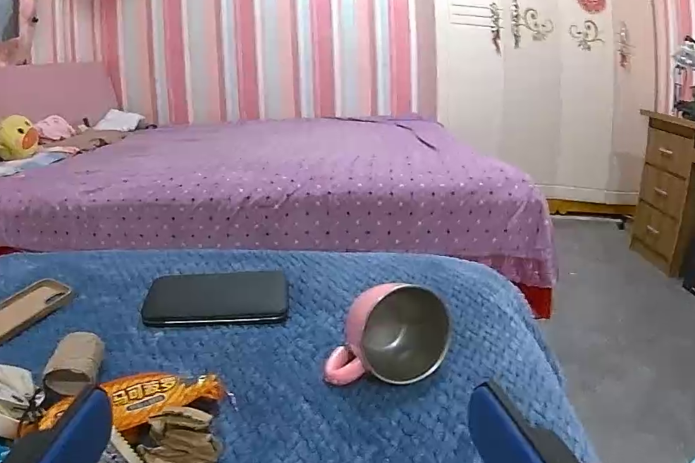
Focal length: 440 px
Q1. If something were placed exactly halfway between the phone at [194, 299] and the pink mug, would it appear to the right of the phone?
A1. Yes

Q2. Coming at the phone from the side opposite the pink mug: is that the right or left in the camera image?
A2. Left

